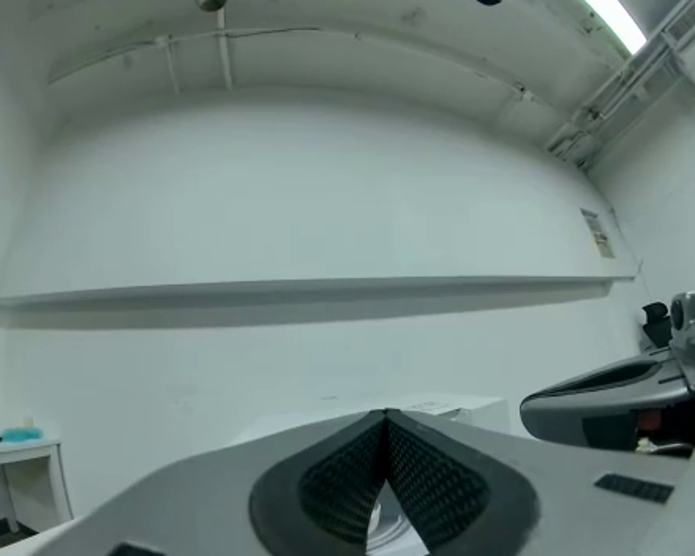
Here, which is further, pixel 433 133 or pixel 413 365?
pixel 433 133

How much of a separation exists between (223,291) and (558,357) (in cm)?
189.2

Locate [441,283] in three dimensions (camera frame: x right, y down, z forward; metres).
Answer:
(0.459, 0.023, 1.106)

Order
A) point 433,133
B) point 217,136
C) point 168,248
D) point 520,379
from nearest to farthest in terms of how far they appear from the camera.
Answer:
point 168,248, point 520,379, point 217,136, point 433,133

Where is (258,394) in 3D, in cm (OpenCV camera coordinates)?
(-36.2, 45.1, 86.3)

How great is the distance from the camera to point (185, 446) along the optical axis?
733 mm

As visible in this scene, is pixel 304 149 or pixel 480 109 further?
pixel 480 109

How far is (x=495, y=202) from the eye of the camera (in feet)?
4.219

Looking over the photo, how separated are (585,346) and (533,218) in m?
1.014

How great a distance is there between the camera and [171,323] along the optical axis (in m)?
0.915

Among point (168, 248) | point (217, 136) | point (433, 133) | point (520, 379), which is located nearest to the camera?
point (168, 248)

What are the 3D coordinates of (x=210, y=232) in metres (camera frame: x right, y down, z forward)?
(-0.570, -0.192, 0.942)

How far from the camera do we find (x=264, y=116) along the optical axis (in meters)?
1.275

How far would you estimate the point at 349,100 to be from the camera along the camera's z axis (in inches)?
57.43

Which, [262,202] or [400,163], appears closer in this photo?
[262,202]

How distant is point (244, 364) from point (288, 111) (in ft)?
4.675

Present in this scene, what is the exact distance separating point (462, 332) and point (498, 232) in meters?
0.619

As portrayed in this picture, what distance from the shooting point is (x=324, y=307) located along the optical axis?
104.1 centimetres

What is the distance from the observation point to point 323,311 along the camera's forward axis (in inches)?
40.58

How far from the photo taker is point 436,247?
3.527ft

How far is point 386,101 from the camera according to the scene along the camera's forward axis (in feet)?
5.007

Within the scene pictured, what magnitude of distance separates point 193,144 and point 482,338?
73.02 inches

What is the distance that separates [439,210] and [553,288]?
1.048 m
